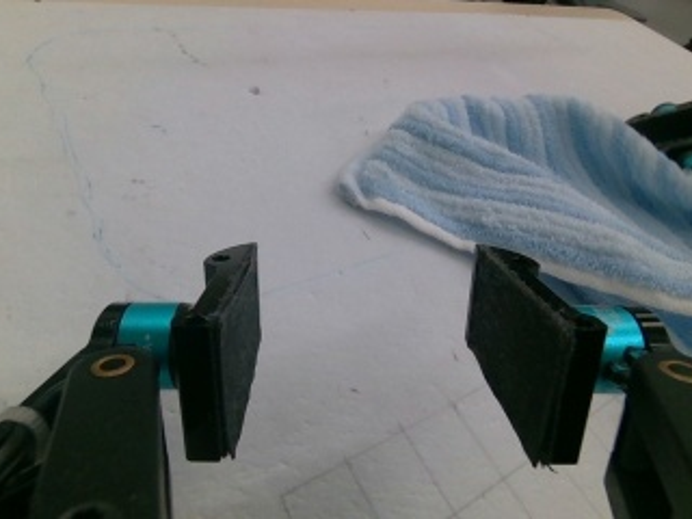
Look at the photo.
> Tell me how far into the scene the towel at (563, 184) sits, measured from the camera. Answer in cm.
20.5 centimetres.
> Is the surface at (559, 174) more in the foreground than the surface at (342, 468)?
No.
> How far are the surface at (299, 83) and the towel at (563, 184) from each other in cm?
14.0 centimetres.
> What is the distance between the camera and the surface at (20, 178) in cm?
15.4 centimetres.
> From where this photo was taken, how far away is the surface at (299, 83) in cm?
24.8 centimetres.
> Estimate the camera's range to the surface at (552, 111). Answer in cm.
22.3 centimetres.
> Work out how far the surface at (559, 174) is from the surface at (342, 468). Answer in cm.
16.8 centimetres.
> Find the distance between the surface at (368, 483) and the camera. Answer in cm.
12.2 centimetres.
